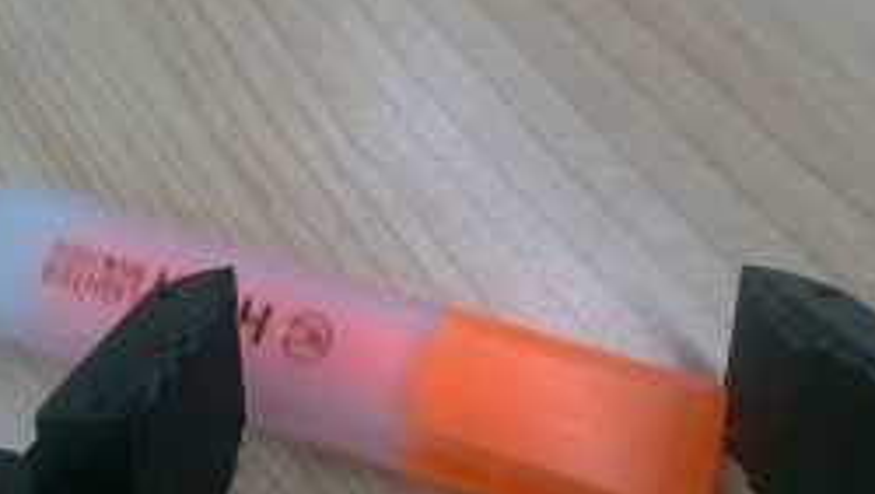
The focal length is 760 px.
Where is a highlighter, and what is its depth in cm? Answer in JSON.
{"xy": [558, 429], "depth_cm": 10.0}
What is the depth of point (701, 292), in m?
0.119
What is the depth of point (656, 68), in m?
0.135
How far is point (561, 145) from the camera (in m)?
0.131
